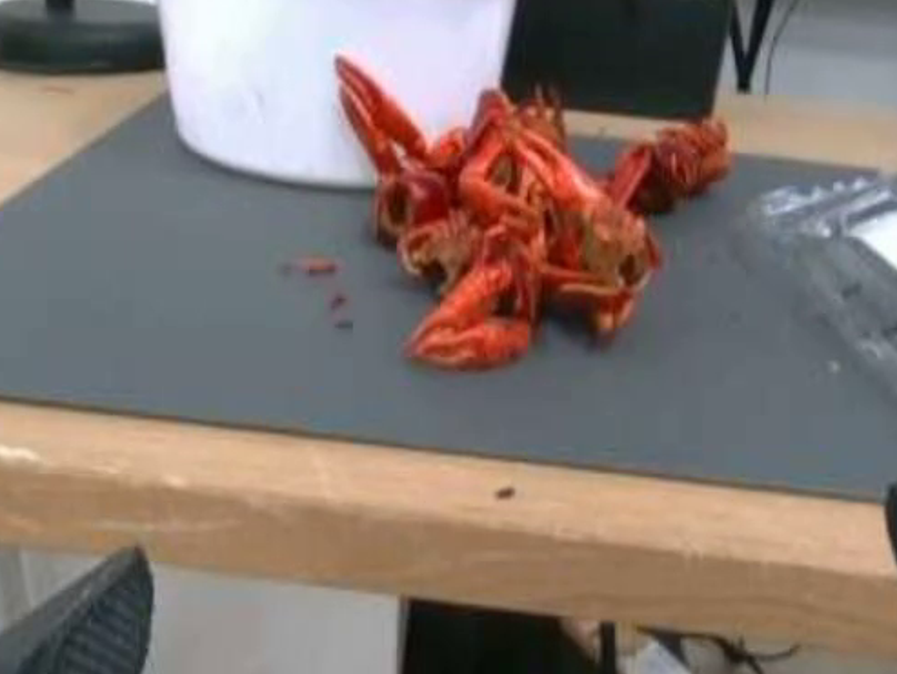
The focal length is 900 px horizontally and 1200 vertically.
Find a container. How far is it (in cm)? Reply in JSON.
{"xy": [261, 6], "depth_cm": 42.8}
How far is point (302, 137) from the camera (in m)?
0.455
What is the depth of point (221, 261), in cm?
38.1
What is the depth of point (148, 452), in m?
0.263
